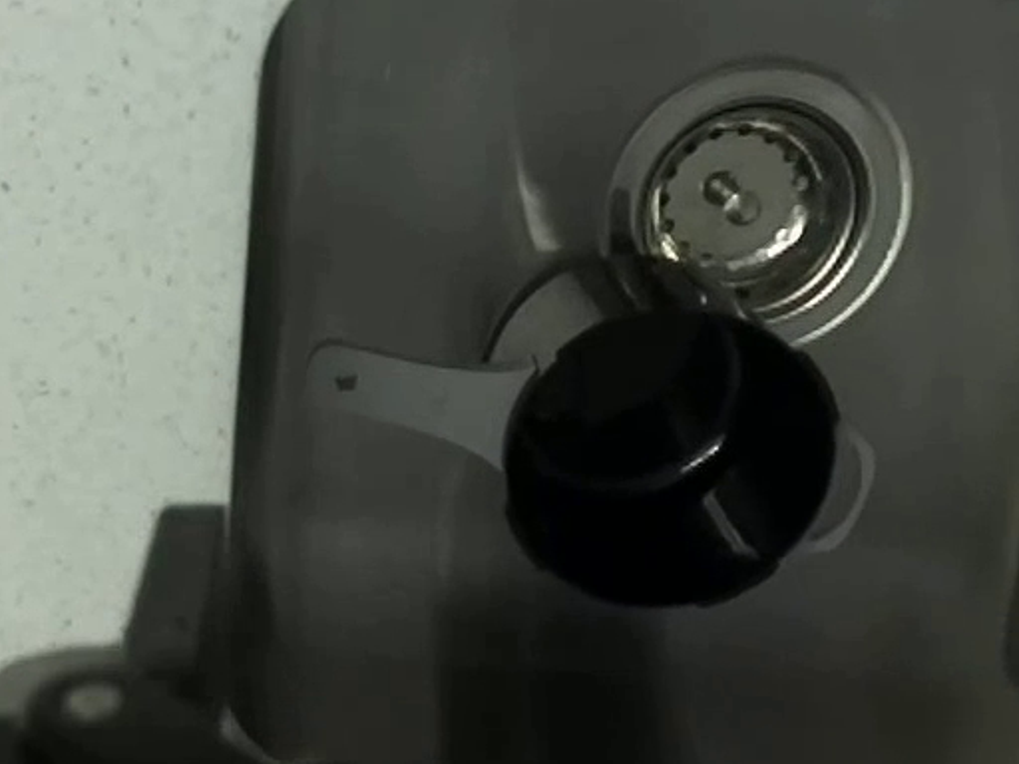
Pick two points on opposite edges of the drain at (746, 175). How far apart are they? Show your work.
Actual size ≈ 11.1 cm
Edges: (645, 120), (891, 253)
Size in pixels = √((891 − 645)² + (253 − 120)²) = 280 px
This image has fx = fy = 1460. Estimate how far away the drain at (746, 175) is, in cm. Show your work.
Depth = focal length × actual size / size in pixels = 1460 × 11.1 / 280 = 57.9 cm
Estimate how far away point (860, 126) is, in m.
0.545
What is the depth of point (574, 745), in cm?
59.3
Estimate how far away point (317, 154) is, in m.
0.519
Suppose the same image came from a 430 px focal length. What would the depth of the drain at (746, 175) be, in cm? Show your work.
Depth = focal length × actual size / size in pixels = 430 × 11.1 / 280 = 17.0 cm
